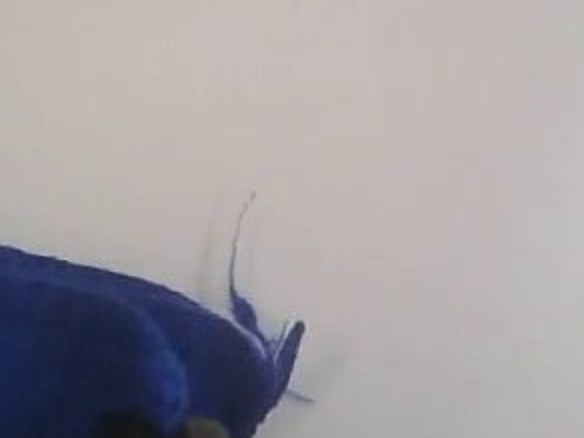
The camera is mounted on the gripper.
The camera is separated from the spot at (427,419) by 0.24 m.
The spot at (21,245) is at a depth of 0.24 m.
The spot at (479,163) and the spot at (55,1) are 0.12 m apart.
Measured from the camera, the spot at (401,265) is 0.25 m away.
